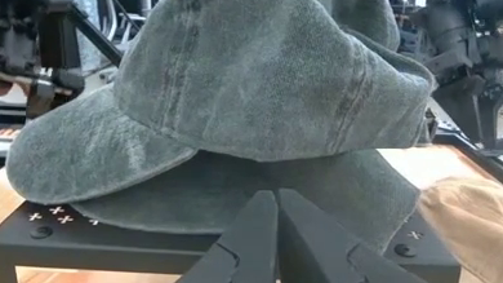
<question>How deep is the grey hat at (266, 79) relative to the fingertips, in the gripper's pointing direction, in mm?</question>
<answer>It's 63 mm.</answer>
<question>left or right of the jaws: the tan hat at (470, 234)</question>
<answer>Hmm, right.</answer>
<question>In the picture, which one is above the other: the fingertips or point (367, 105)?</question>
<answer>Point (367, 105) appears above the fingertips in the picture.</answer>
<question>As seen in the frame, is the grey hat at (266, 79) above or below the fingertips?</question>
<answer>The grey hat at (266, 79) appears above the fingertips in the frame.</answer>
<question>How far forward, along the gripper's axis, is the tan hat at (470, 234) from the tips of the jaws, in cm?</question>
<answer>Something like 21.4 cm.</answer>
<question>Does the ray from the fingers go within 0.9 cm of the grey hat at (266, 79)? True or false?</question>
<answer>False</answer>
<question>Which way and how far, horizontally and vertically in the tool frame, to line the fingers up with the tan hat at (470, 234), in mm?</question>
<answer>You'd move 191 mm to the right and 152 mm down.</answer>
